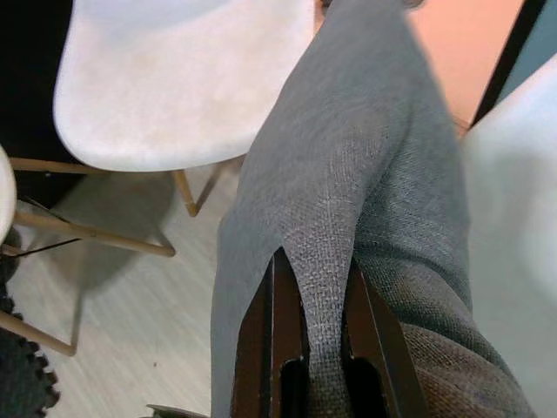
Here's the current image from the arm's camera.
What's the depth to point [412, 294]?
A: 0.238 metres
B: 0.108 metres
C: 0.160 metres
B
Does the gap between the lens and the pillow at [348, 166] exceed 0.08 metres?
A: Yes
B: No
A
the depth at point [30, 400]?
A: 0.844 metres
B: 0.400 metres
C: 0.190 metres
A
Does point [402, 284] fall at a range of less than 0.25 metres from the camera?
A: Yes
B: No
A
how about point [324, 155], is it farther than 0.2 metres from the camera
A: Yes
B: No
B
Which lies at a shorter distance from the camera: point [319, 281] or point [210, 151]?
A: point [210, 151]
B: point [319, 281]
B
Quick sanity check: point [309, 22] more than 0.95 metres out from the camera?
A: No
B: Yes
A
